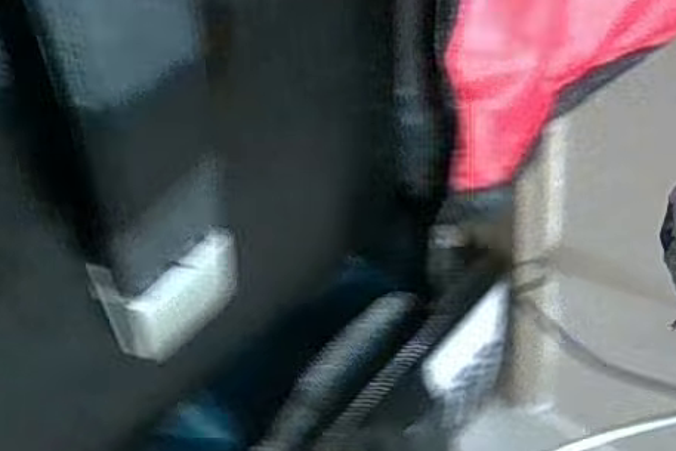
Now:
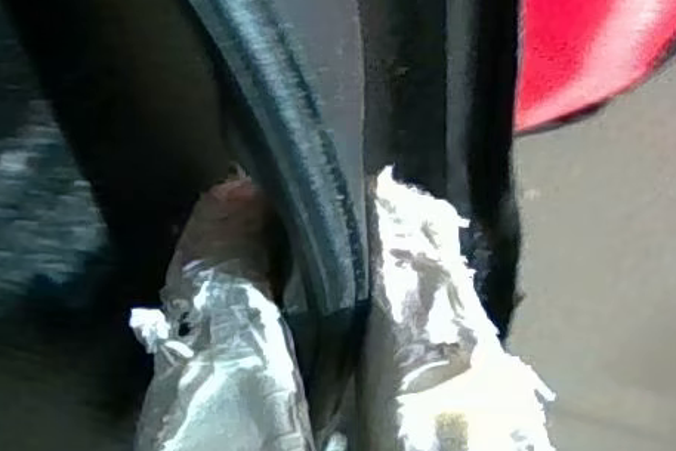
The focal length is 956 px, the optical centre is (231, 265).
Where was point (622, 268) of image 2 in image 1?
out of view
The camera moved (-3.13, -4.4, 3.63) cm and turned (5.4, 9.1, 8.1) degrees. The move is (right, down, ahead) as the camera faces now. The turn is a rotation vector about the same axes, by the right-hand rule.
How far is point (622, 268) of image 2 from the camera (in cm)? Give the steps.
Same point in image 1: out of view, so can't triangulate
Depth by eye ≈ 44.5 cm
